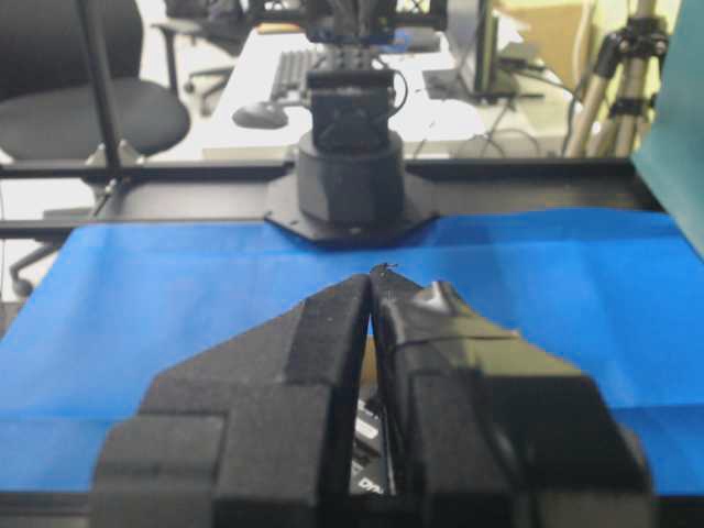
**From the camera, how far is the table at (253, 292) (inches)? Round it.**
27

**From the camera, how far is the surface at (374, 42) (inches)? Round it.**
27

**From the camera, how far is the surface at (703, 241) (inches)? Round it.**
29

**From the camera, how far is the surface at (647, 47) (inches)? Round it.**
38

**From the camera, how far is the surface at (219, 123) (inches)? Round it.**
48

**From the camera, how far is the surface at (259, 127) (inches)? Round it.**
47

